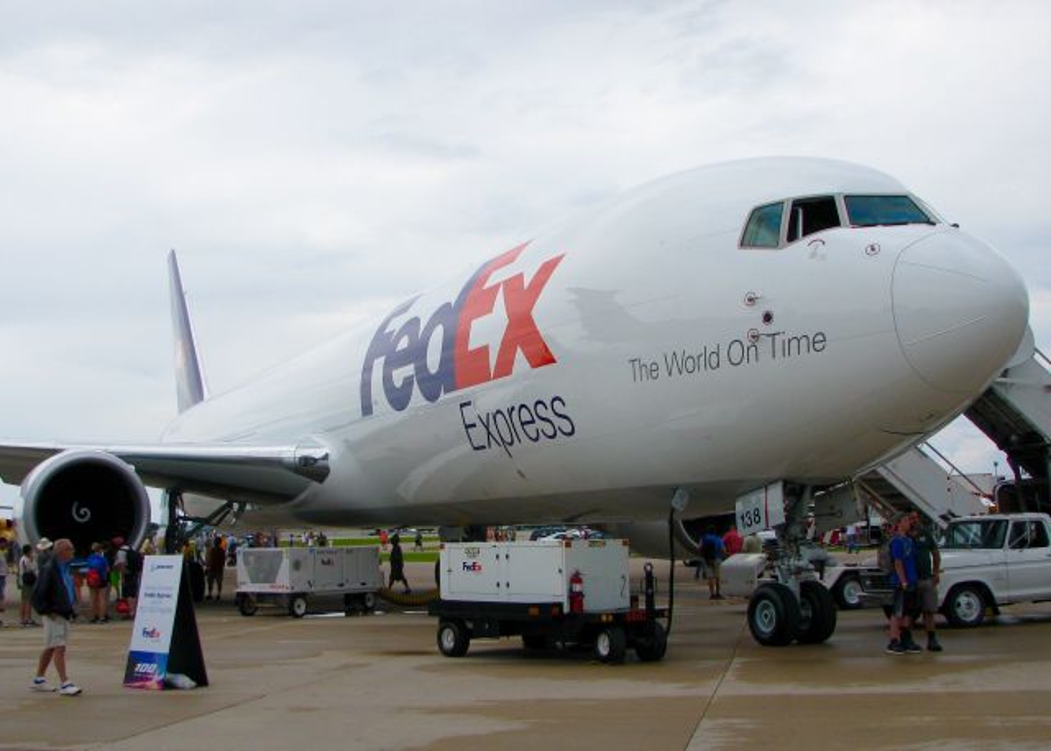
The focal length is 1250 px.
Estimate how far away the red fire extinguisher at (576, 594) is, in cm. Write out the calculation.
Edges: (576, 570), (576, 613)
Real size ≈ 37.8 cm
Size in the image = 613 - 570 = 43 px
Depth = focal length * real size / size in the image = 1250 * 37.8 / 43 = 1098.8 cm
